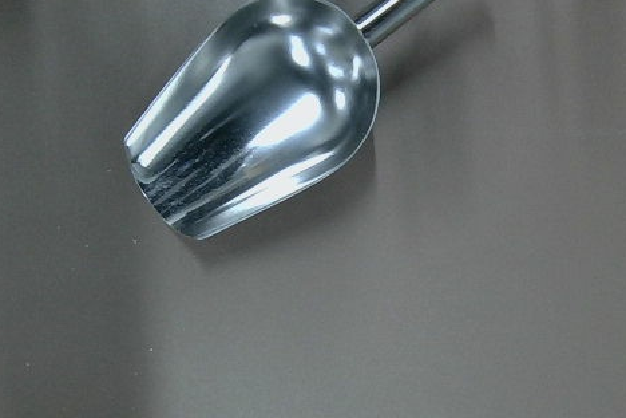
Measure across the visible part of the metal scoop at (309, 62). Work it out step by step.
Real size ≈ 9.1 cm
Endpoints: (246, 4), (373, 122)
Apparent size = sqrt((373 - 246)^2 + (122 - 4)^2) = 173 px
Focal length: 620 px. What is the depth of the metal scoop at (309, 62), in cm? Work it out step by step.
Depth = focal length * real size / apparent size = 620 * 9.1 / 173 = 32.6 cm
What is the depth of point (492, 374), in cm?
37.2
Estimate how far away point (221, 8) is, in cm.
35.8
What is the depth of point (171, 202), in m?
0.35
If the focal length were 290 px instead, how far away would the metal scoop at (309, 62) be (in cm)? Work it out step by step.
Depth = focal length * real size / apparent size = 290 * 9.1 / 173 = 15.3 cm
